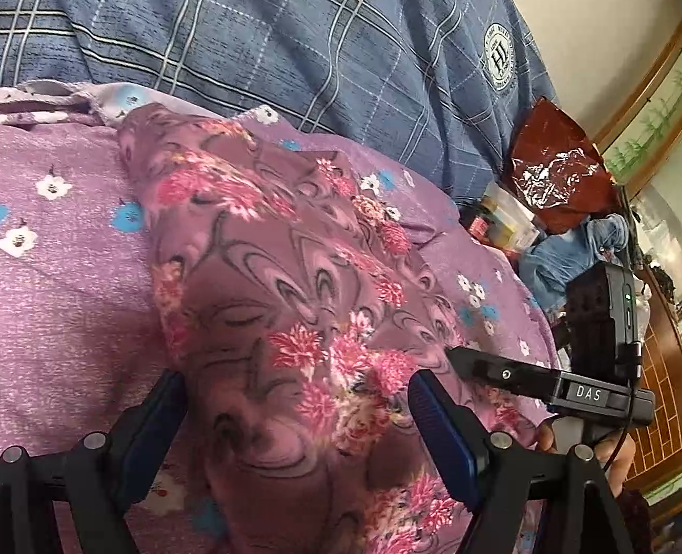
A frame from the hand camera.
Q1. From the camera's point of view, is the spot at [375, 188] or the spot at [500, 148] farther away?
A1. The spot at [500, 148].

Q2. Camera-to-spot at [323, 239] range? Report lengths in cm. Round it.
A2. 17 centimetres.

Q3. How far off is the spot at [334, 40] from whoever took this picture? Report lengths in cm. Round it.
A3. 26 centimetres.

Q4. I need to know which is nearer the camera, the spot at [260, 453] or the spot at [132, 233].
A4. The spot at [260, 453].

Q5. Less than 40 centimetres between the lens and the spot at [450, 391]? True or false?
A5. True.

